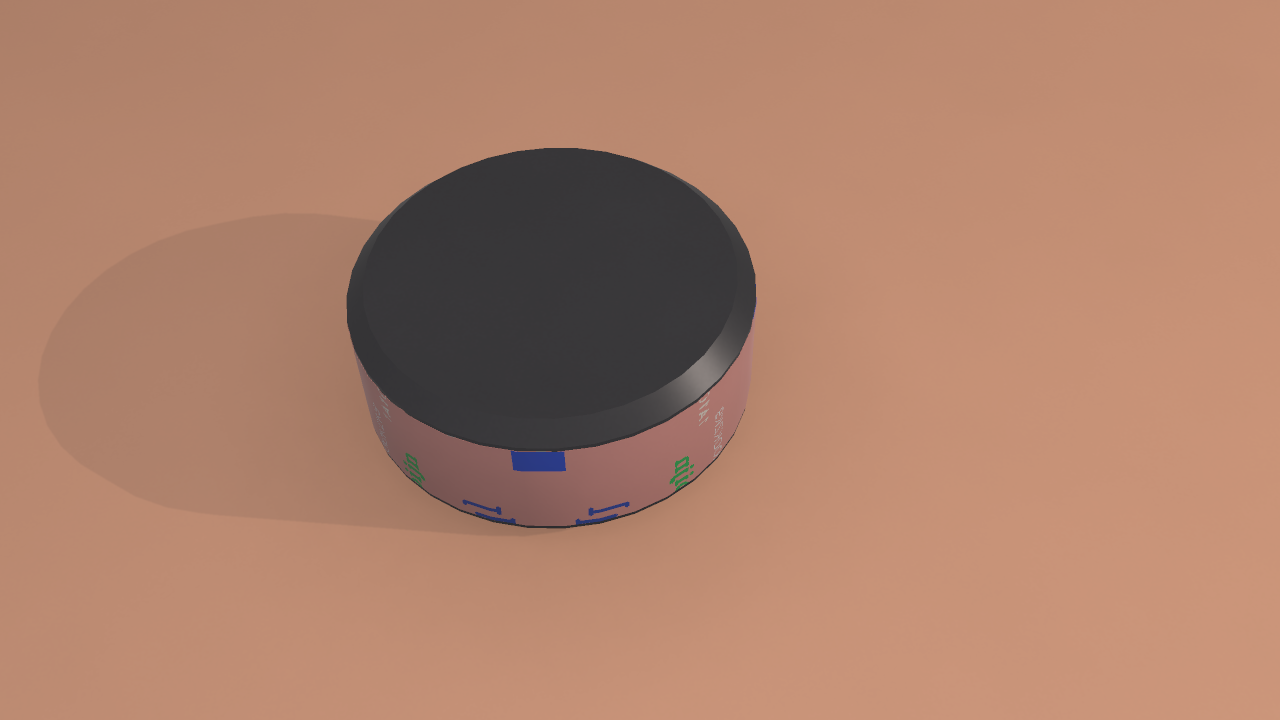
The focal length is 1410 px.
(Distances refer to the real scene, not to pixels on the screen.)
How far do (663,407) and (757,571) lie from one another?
0.135 ft

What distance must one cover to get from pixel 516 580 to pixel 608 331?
53mm

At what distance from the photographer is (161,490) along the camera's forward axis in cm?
29.9

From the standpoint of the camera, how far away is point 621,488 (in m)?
0.280

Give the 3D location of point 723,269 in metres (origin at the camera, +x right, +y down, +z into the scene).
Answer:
(0.017, -0.019, 0.290)

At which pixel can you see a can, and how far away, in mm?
[554, 336], 279 mm

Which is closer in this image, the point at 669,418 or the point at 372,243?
the point at 669,418

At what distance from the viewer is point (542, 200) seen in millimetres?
304

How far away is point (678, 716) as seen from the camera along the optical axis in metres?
0.264

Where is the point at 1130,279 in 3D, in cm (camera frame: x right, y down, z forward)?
(11.6, -1.9, 33.5)

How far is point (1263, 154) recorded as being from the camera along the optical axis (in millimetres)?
363

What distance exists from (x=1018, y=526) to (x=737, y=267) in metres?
0.079

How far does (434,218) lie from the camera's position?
0.301 meters

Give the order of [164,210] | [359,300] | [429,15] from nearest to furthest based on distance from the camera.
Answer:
[359,300]
[164,210]
[429,15]

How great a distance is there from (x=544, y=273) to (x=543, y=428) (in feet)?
0.129

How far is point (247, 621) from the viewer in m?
0.278

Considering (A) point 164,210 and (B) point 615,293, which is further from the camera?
(A) point 164,210

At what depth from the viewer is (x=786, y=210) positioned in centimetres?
35.2
